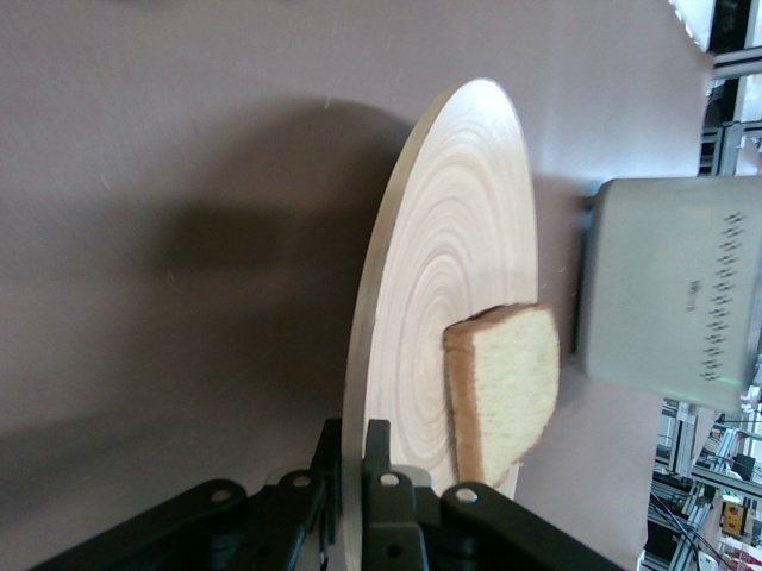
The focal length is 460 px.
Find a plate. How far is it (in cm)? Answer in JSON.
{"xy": [454, 237], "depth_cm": 25.5}
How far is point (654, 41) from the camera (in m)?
0.664
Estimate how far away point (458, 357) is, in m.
0.265
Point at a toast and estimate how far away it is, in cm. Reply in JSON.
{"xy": [511, 381], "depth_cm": 29.9}
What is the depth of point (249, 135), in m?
0.211
